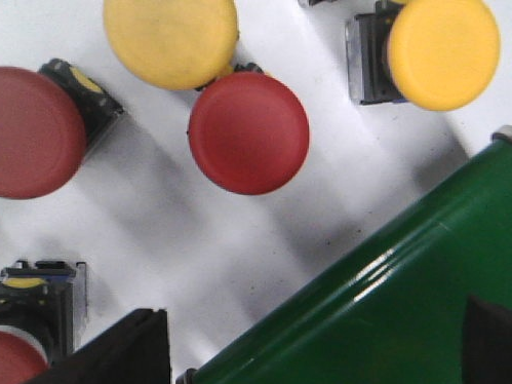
Q: Camera-to-red button at pixel (247, 132) range?
A: 15.8 cm.
Q: What would you say the width of the red button at pixel (247, 132) is?
A: 3.7 cm.
